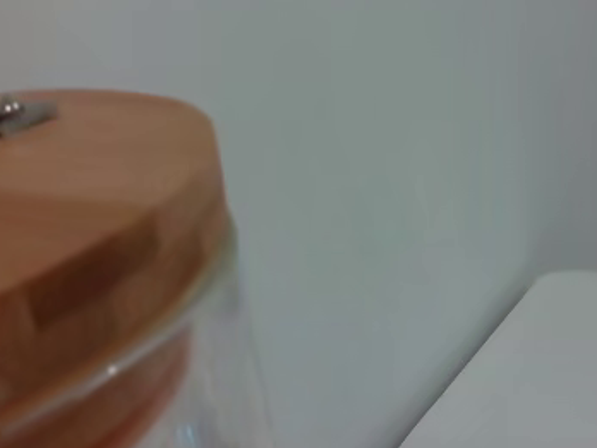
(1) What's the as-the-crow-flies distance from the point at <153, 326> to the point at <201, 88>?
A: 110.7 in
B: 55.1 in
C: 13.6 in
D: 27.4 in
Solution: C
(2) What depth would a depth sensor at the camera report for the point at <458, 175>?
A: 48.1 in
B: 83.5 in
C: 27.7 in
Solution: C
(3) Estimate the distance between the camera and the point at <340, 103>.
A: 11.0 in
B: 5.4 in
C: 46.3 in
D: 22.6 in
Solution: D
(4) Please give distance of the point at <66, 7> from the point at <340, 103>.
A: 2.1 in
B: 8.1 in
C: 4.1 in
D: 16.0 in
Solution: B
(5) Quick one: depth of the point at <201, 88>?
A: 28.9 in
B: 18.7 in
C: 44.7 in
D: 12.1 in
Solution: B
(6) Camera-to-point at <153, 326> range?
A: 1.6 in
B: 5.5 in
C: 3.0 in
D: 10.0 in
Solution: B
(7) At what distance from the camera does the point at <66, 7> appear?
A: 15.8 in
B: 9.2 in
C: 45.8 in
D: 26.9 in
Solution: A
